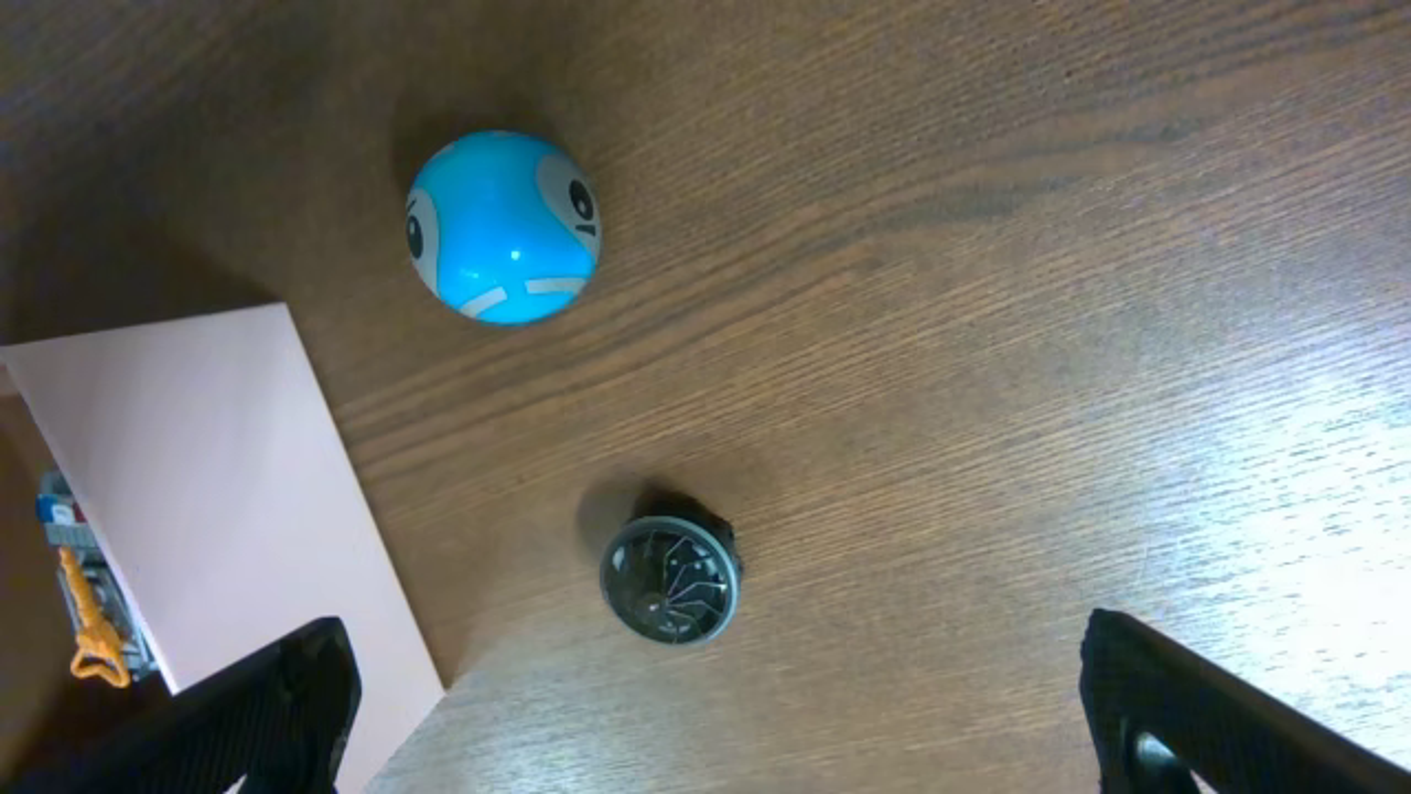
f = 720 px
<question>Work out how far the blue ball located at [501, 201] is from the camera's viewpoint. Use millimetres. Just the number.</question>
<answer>206</answer>
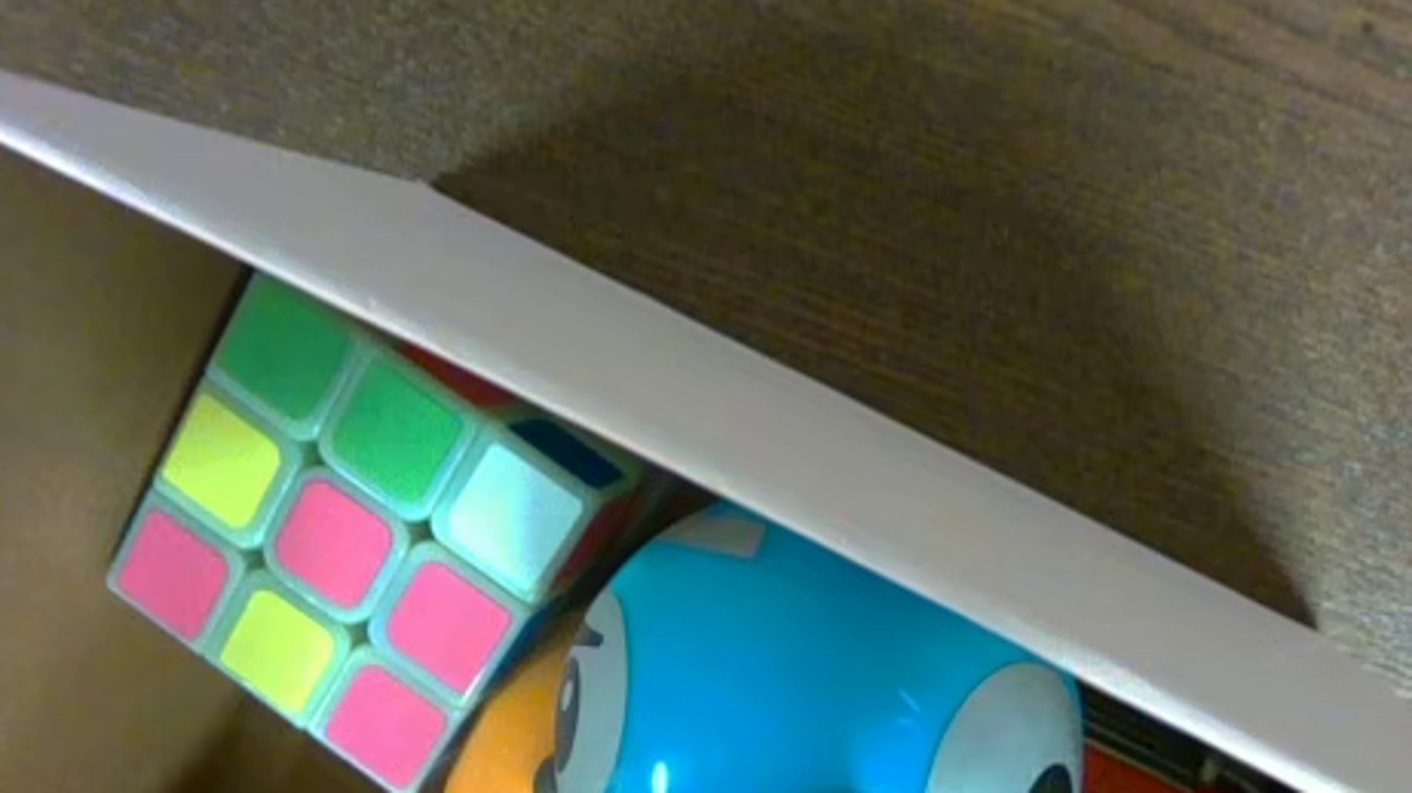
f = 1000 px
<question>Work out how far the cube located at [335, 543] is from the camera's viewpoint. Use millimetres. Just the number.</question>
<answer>142</answer>
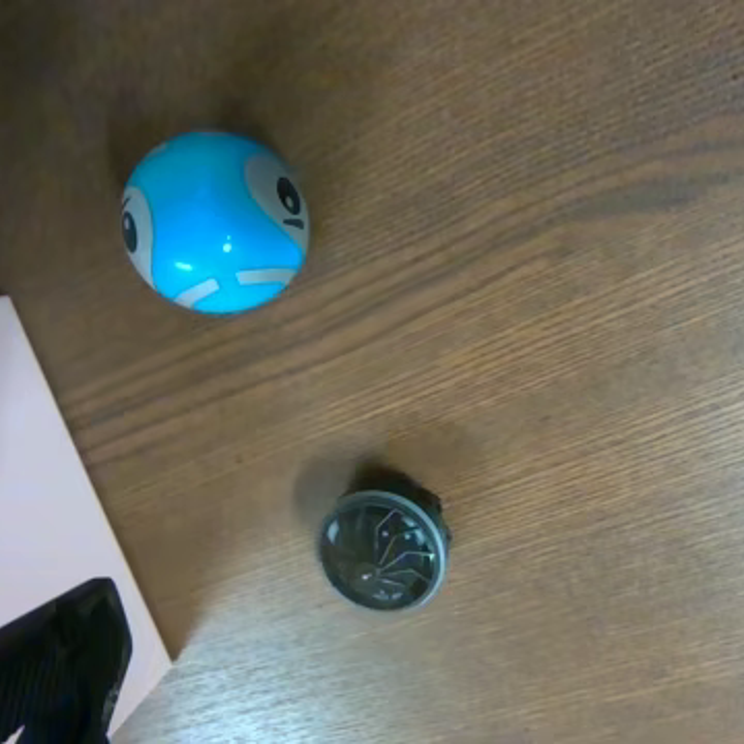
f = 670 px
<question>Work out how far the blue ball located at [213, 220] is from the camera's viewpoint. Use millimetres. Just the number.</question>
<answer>205</answer>
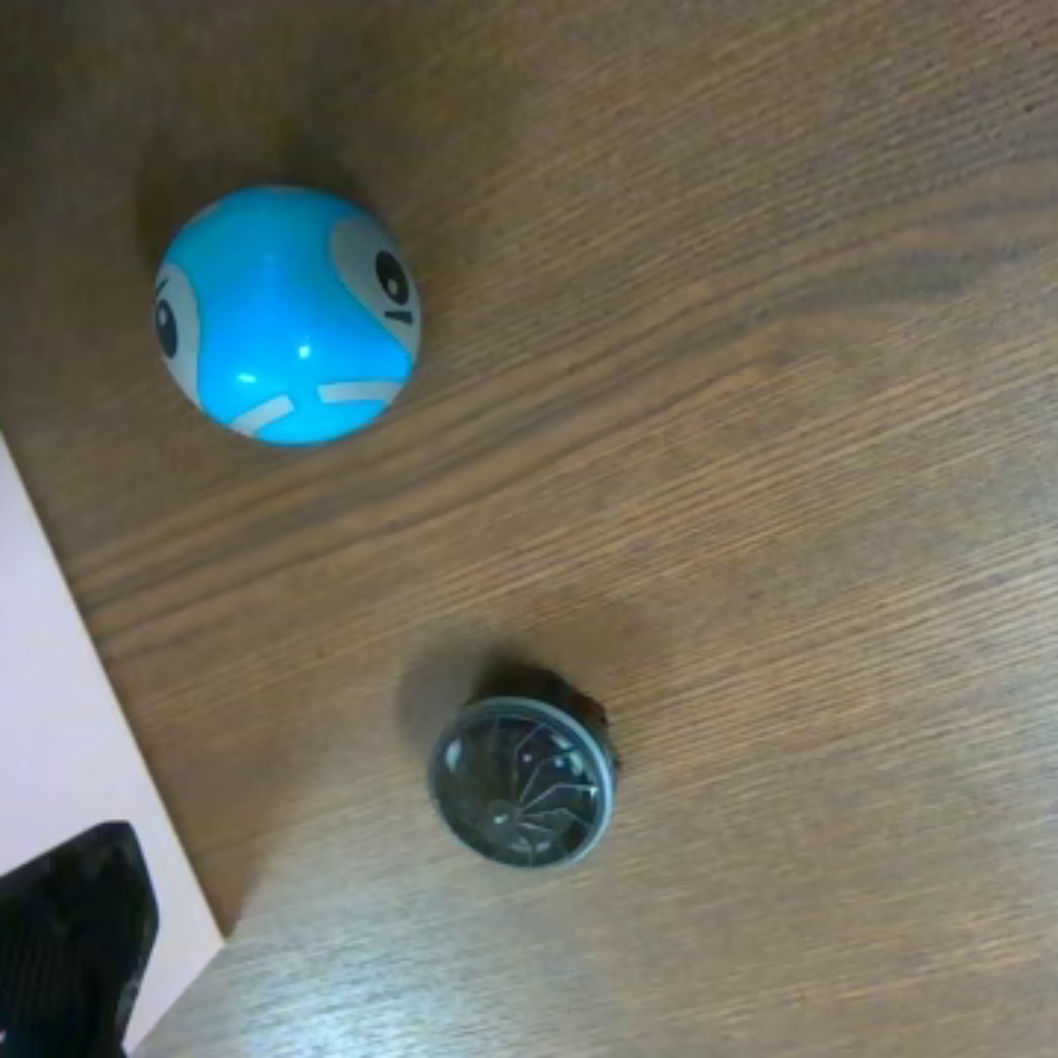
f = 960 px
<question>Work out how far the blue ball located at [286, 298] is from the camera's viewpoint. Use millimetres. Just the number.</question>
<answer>205</answer>
